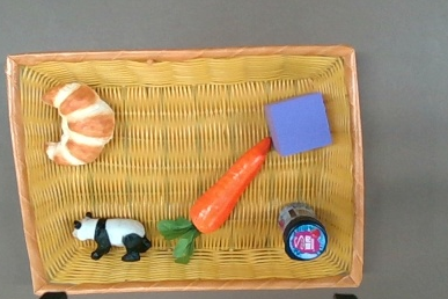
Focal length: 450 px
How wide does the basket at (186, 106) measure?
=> 0.280 metres
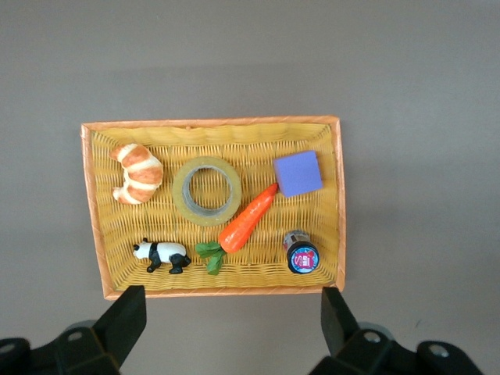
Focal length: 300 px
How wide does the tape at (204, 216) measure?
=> 0.109 metres
